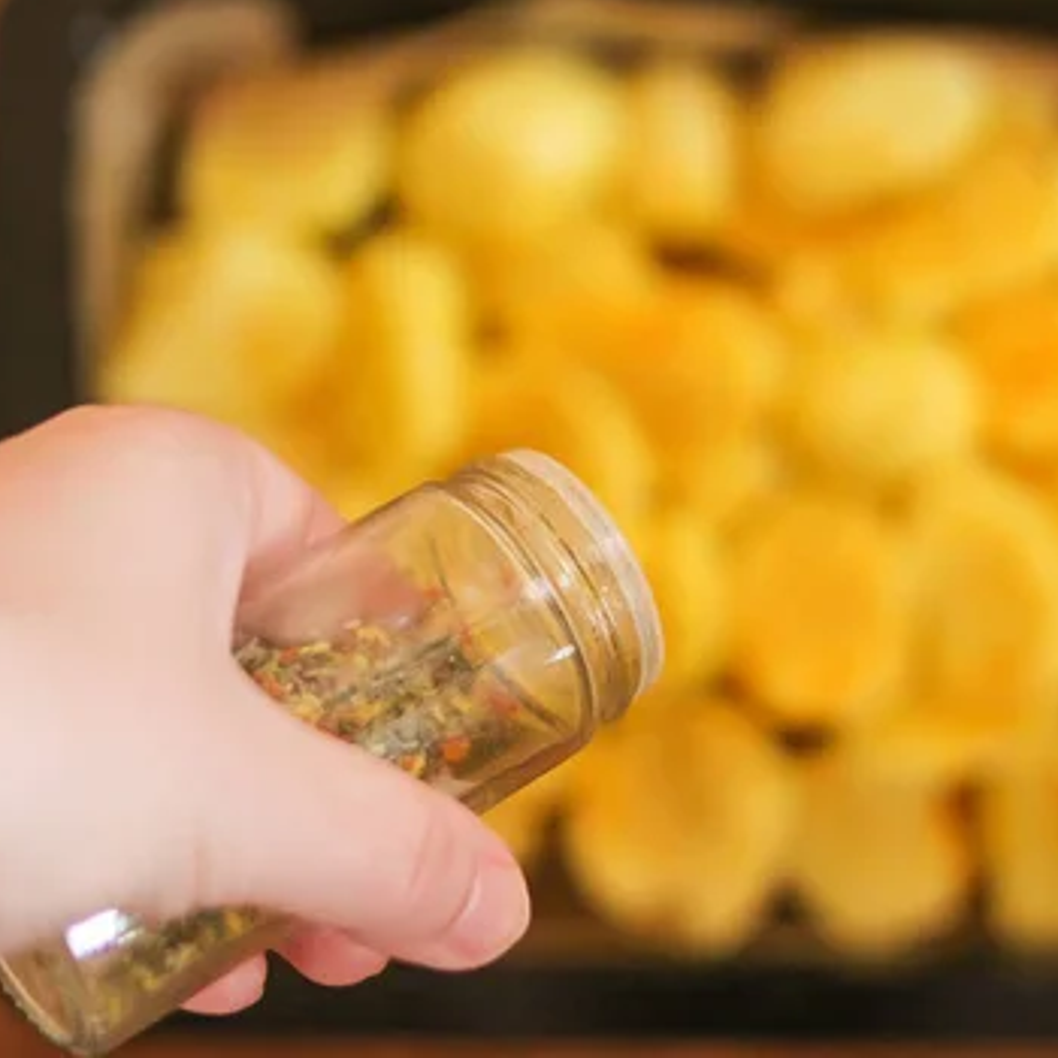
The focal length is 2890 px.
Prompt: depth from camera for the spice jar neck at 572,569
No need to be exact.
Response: 45 cm

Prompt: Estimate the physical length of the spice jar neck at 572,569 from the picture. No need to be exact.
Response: 4 cm

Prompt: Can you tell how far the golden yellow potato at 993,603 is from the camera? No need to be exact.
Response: 69 cm

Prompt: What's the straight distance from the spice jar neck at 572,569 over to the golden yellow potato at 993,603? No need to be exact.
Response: 26 cm

